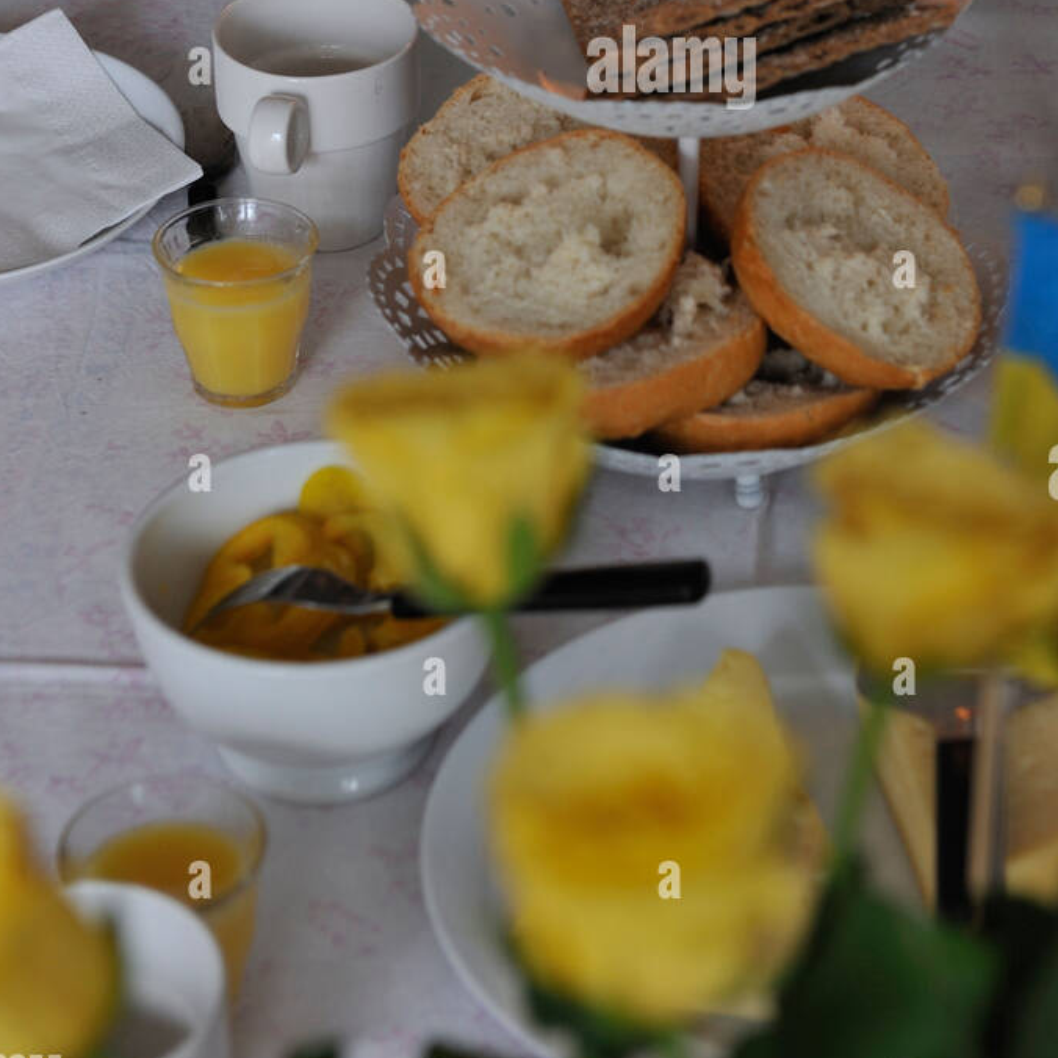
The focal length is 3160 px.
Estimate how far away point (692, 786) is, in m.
0.711
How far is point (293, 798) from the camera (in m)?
1.071
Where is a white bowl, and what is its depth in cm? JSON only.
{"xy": [279, 697], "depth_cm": 102.5}
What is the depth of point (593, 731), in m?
0.715
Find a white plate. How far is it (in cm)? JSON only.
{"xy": [637, 670], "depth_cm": 110.3}
